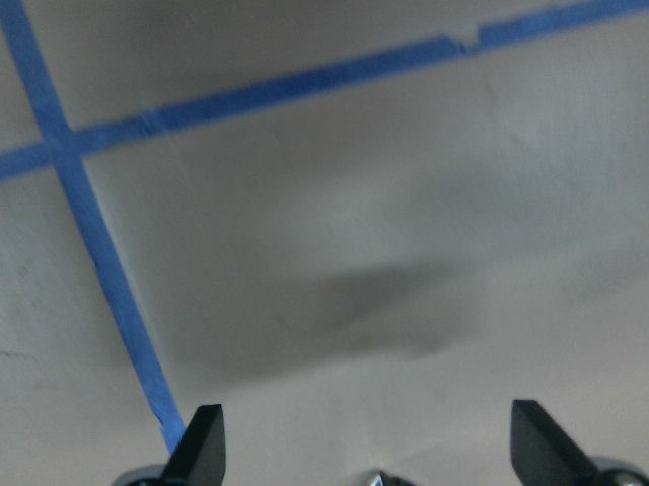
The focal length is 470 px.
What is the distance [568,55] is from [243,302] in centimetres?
15.3

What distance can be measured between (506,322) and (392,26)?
122mm

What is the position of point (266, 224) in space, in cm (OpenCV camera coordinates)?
(-2.3, -0.8, 17.5)

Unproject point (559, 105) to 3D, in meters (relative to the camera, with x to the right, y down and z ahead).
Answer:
(0.088, -0.053, 0.178)

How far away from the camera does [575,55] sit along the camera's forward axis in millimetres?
175

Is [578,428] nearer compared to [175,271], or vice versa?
[175,271]

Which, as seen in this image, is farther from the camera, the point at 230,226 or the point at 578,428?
the point at 578,428

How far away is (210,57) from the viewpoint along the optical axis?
163 mm

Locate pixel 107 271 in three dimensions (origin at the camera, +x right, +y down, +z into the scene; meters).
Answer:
(-0.081, 0.010, 0.173)

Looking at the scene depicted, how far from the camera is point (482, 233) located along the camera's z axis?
18.4 cm

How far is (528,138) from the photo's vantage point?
179mm

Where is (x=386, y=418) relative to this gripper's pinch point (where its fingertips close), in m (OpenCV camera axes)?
(0.012, 0.015, 0.034)

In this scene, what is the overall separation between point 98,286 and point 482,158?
0.496 ft

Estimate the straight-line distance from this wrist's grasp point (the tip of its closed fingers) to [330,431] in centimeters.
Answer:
4.0

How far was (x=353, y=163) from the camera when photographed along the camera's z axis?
0.174m

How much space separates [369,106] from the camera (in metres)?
0.171

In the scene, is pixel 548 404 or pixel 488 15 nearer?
pixel 488 15

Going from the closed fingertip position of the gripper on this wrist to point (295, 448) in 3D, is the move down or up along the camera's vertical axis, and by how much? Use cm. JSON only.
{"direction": "down", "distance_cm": 2.6}

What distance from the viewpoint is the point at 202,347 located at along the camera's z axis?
0.182 metres

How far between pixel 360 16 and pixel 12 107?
0.405 feet

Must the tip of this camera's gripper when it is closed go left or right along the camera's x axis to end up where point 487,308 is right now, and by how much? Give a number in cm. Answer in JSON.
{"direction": "right", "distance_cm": 5.2}

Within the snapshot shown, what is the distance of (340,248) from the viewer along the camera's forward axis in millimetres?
180

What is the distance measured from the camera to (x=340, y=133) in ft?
0.563

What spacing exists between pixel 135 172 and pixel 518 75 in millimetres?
144

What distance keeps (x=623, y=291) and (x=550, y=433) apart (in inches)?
3.97
